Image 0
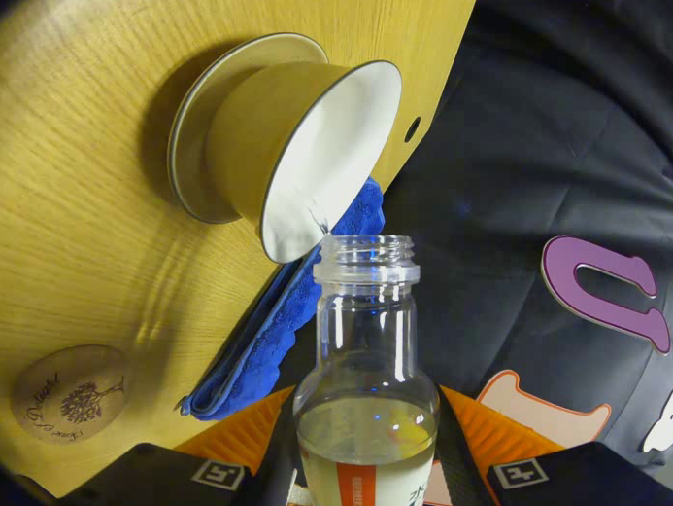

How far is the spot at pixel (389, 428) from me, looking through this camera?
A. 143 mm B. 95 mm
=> B
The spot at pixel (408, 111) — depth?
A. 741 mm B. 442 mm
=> B
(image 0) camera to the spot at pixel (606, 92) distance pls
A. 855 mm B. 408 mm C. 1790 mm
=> B
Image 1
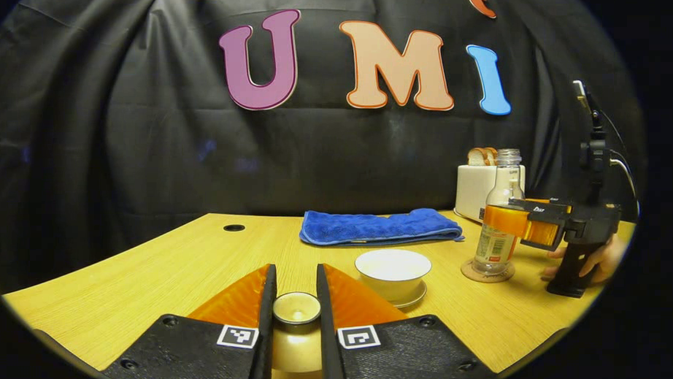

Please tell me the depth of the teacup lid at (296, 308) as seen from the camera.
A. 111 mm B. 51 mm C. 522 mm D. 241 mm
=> A
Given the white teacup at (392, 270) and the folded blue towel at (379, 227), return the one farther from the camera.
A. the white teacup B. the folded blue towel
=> B
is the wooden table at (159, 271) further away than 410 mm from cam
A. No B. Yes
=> A
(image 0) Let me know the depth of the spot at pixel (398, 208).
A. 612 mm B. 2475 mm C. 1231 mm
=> A
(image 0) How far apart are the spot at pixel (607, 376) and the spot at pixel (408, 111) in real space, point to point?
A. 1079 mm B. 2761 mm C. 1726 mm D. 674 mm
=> D
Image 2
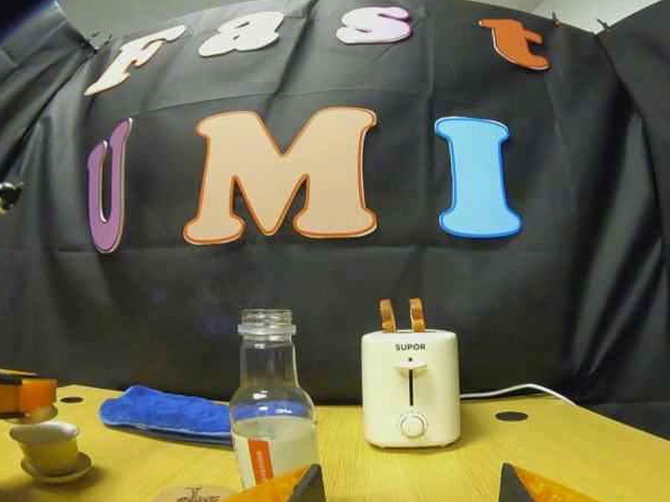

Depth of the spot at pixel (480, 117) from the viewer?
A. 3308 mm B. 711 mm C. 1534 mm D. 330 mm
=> B
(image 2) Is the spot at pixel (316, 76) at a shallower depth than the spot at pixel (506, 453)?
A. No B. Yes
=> A
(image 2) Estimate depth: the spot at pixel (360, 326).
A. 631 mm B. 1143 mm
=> A
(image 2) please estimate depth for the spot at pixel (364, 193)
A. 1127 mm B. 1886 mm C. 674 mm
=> C
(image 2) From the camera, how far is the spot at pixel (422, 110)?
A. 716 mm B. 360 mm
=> A
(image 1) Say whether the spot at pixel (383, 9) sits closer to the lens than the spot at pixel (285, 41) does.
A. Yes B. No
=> B
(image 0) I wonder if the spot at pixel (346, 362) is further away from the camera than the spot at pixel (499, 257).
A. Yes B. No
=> B
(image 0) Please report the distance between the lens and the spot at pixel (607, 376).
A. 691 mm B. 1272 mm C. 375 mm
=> C
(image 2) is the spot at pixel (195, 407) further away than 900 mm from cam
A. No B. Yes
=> A
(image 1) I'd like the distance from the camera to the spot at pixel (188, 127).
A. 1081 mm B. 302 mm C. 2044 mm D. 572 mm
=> D
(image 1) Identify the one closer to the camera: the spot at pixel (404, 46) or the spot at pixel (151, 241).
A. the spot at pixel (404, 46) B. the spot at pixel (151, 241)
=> B
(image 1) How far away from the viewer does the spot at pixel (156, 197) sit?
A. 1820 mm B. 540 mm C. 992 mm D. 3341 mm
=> B
